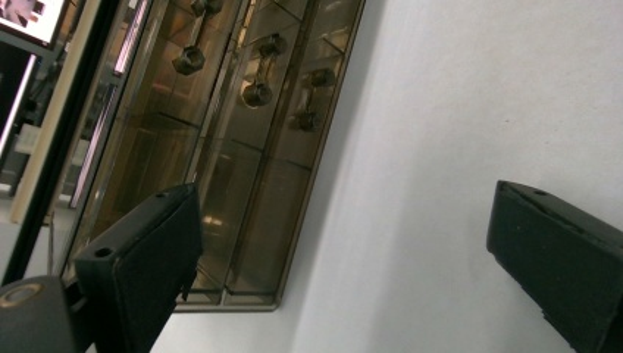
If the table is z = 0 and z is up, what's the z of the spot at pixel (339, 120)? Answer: Its height is 0.0 cm.
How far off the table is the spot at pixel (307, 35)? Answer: Its height is 3.1 cm.
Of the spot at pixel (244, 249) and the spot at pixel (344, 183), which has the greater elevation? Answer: The spot at pixel (244, 249) is higher.
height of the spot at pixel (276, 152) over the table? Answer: Its height is 3.1 cm.
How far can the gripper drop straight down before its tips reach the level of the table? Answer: The tips are 4.1 cm up.
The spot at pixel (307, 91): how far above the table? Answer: It's 2.2 cm up.
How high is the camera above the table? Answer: It's 12.4 cm up.
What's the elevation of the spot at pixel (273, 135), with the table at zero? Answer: It's 3.5 cm up.
